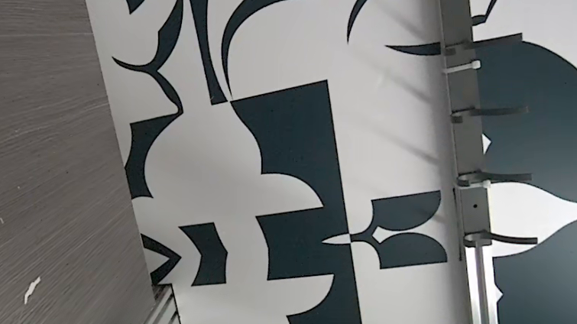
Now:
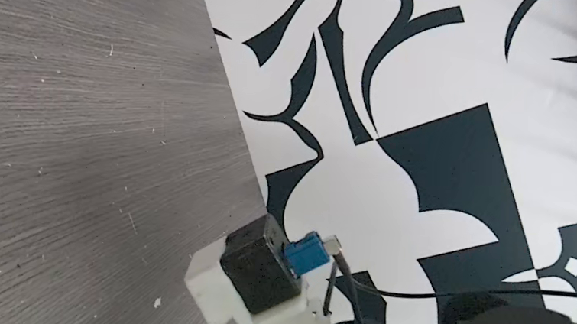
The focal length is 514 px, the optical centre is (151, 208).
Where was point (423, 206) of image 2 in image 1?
[264, 169]
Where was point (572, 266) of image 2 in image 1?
[378, 234]
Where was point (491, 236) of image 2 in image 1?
[318, 202]
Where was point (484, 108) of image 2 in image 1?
[324, 84]
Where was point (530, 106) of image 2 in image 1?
[362, 87]
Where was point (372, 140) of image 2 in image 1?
[226, 101]
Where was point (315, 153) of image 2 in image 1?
[175, 108]
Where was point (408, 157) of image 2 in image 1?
[256, 121]
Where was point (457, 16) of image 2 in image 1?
out of view
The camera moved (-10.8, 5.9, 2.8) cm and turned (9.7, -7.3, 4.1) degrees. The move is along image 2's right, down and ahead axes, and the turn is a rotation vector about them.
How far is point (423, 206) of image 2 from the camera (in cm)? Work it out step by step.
Same point in image 1: (264, 169)
Lens distortion: small
Corrected for the turn = (264, 169) rotated by (-9.7, 7.3, -4.1) degrees = (335, 246)
Shift in x = 335 − 423 = -88 px
Pixels from centre = 335 − 151 = 184 px
Depth = (focal length × move right − pixels from centre × move ahead) ÷ shift = (514 × (-10.8) − 184 × 2.8) ÷ (-88) = (-5551.2 − 515.2) ÷ (-88) = -6066.4 ÷ (-88) = 68.9 cm
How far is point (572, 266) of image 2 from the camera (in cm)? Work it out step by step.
Same point in image 1: (378, 234)
Lens distortion: small
Corrected for the turn = (378, 234) rotated by (-9.7, 7.3, -4.1) degrees = (472, 307)
Shift in x = 472 − 572 = -100 px
Pixels from centre = 472 − 151 = 321 px
Depth = (focal length × move right − pixels from centre × move ahead) ÷ shift = (514 × (-10.8) − 321 × 2.8) ÷ (-100) = (-5551.2 − 898.8) ÷ (-100) = -6450 ÷ (-100) = 64.5 cm
